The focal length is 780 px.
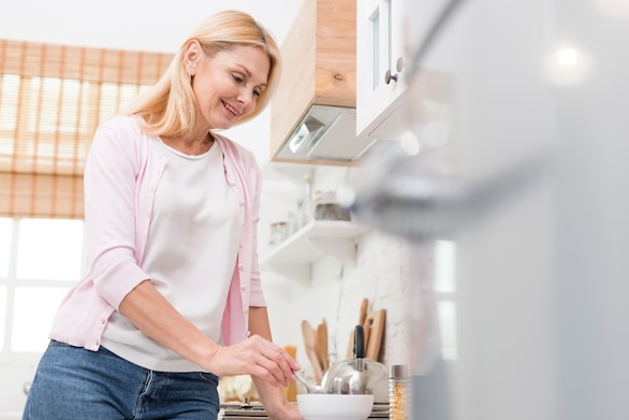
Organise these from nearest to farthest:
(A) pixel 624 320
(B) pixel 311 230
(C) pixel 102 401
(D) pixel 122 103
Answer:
(A) pixel 624 320 < (C) pixel 102 401 < (B) pixel 311 230 < (D) pixel 122 103

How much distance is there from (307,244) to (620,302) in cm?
258

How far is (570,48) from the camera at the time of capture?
1.36 ft

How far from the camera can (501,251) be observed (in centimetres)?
45

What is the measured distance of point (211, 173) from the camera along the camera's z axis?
4.66 feet

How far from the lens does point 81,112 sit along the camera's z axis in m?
3.73

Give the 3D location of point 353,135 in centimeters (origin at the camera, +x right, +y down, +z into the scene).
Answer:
(11, -21, 220)

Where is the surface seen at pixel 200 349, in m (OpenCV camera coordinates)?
(-0.17, 0.21, 1.19)

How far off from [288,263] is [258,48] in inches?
83.5

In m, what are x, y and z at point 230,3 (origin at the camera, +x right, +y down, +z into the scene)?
(-0.43, -1.05, 3.95)

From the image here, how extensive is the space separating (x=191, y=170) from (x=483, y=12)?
0.97m

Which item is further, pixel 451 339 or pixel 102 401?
pixel 102 401

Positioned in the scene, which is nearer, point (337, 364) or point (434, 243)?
point (434, 243)

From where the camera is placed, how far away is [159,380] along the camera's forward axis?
1.27 metres

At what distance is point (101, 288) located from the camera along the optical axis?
1232 mm

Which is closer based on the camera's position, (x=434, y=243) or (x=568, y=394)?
(x=568, y=394)

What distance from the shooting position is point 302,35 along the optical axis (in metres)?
2.21

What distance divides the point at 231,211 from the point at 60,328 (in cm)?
35

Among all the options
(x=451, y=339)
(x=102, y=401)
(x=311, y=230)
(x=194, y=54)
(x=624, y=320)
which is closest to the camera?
(x=624, y=320)

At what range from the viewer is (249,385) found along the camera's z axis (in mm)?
2995

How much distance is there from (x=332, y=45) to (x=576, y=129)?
64.6 inches

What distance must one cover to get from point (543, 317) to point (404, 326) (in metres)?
1.82

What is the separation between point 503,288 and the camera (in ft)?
1.47
